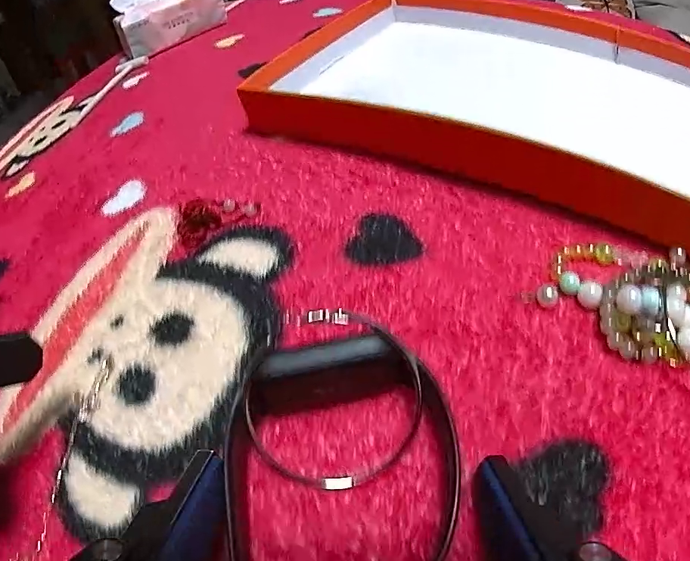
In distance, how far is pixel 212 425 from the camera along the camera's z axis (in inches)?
5.56

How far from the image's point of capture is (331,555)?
0.11 metres

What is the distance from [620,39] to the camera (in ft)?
0.84

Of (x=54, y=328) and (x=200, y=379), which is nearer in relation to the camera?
(x=200, y=379)

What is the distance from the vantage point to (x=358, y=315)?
6.38 inches

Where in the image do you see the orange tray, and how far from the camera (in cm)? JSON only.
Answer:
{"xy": [498, 163], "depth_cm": 18.8}

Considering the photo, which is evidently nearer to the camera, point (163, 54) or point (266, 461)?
point (266, 461)

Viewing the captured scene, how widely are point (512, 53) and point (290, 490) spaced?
307 millimetres

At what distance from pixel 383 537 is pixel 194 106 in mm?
313

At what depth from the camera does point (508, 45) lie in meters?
0.30

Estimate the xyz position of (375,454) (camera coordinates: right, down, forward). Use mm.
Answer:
(9, 50, 126)

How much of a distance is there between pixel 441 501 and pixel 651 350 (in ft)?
0.29

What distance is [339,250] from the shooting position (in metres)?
0.19

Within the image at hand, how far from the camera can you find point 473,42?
0.997ft

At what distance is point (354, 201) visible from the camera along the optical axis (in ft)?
0.68

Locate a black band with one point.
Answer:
(339, 368)

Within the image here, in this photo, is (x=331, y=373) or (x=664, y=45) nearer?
(x=331, y=373)

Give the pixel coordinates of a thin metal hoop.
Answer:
(346, 480)

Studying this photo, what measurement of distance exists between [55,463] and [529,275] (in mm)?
193

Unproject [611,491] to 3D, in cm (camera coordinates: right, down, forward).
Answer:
(7.7, 5.8, 10.7)
